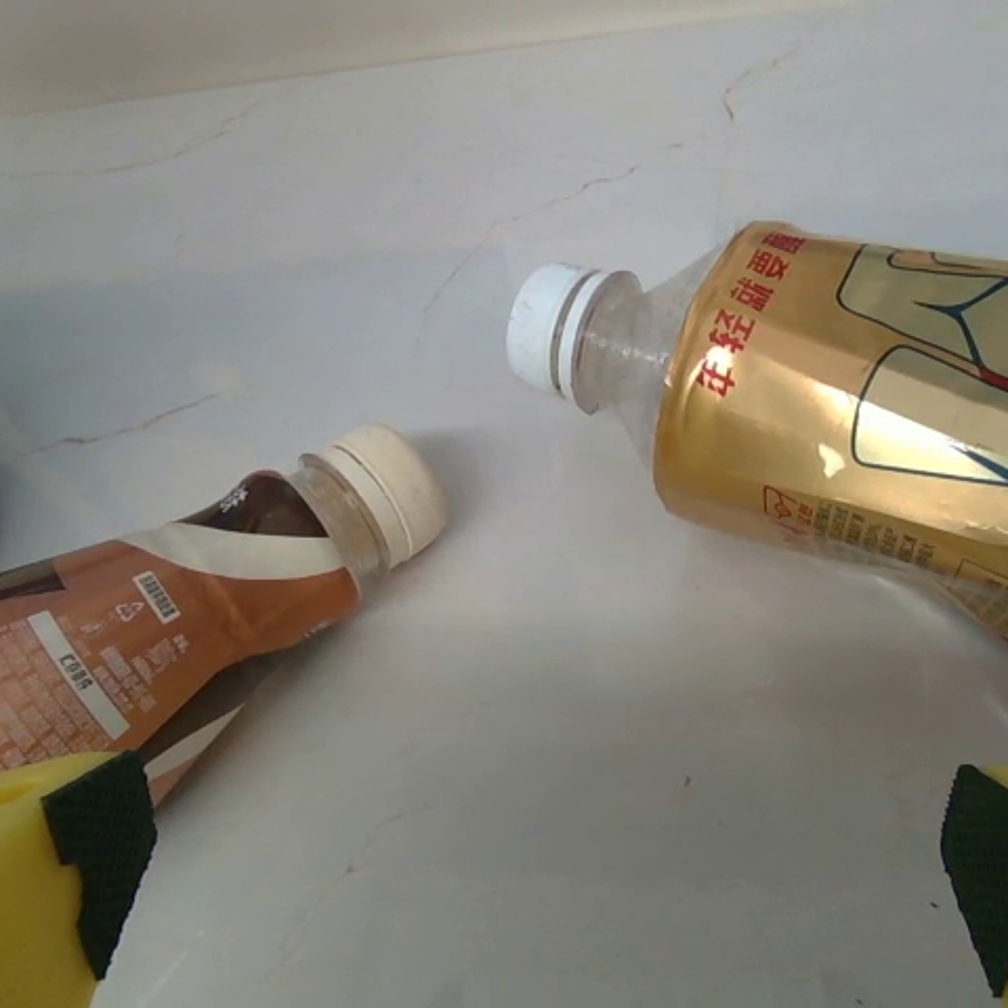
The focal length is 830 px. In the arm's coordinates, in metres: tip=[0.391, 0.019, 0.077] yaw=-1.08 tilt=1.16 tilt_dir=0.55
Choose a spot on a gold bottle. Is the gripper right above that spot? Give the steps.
Gold bottle: pixel (878, 421)
Spot straight below the gripper: (598, 930)
Gap right in the picture ~ 0.053 m
Gap up in the picture ~ 0.060 m
Picture right, in the arm's axes = (cos(yaw), sin(yaw)) = (cos(-1.08), sin(-1.08)) = (0.471, -0.882)
Picture up, in the arm's axes = (-sin(yaw), cos(yaw)) = (0.882, 0.471)
Move = gap right * picture right + gap up * picture up = 0.053 * (0.471, -0.882) + 0.060 * (0.882, 0.471) = (0.078, -0.018) m
New position = tip + move = (0.391, 0.019) + (0.078, -0.018) = (0.469, 0.001) m
Distance to move = sqrt(0.078**2 + (-0.018)**2) = 0.080 m
Lined up (within 0.02 m)? 0.080 >= 0.02, so no
